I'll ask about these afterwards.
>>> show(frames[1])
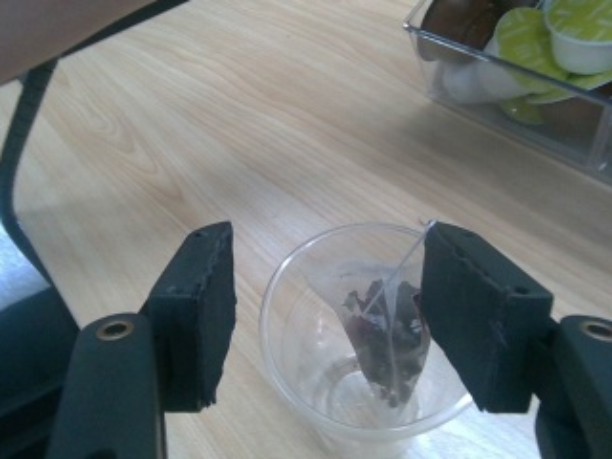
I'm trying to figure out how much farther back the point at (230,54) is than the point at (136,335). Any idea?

~362 mm

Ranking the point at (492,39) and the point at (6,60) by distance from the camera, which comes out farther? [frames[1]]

the point at (492,39)

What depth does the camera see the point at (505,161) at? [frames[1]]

~291 mm

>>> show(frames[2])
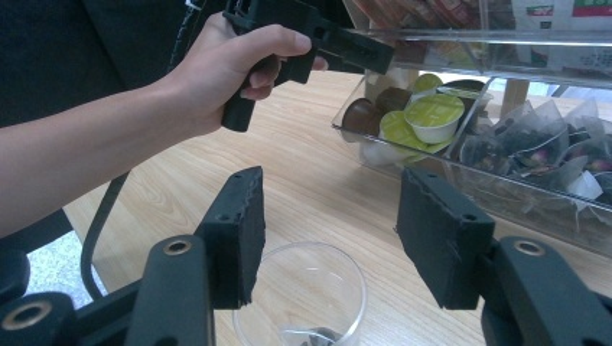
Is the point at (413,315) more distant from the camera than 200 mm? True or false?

true

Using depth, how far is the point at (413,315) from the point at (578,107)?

~206 mm

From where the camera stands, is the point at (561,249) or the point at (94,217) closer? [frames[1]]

the point at (561,249)

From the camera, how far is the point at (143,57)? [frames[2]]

~1105 mm

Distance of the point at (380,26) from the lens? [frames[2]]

~309 mm

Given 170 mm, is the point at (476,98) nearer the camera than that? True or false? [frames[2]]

false

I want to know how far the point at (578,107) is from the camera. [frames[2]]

~242 mm

